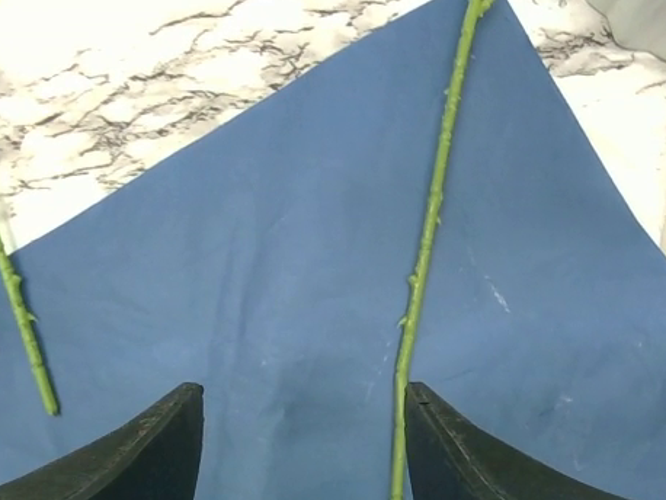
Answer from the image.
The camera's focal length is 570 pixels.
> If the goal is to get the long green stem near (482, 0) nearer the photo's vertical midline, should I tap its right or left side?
Right
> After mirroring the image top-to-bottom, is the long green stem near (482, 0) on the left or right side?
Right
